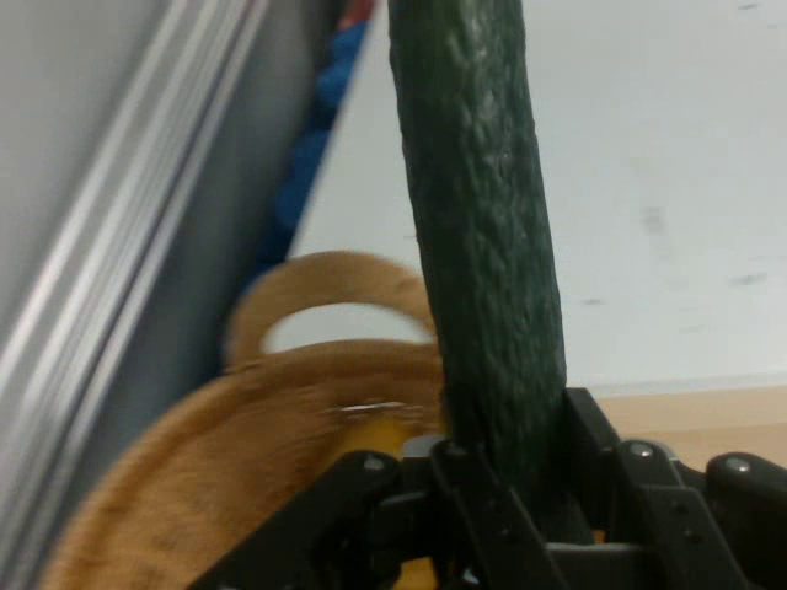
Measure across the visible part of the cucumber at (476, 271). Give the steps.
Real size: about 2.9 cm
Opposite edges: (425, 278), (552, 261)
Size in the image = sqrt((552 - 425)^2 + (278 - 261)^2) = 128 px
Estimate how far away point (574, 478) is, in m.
0.159
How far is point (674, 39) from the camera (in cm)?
49.8
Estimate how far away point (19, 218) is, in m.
0.508
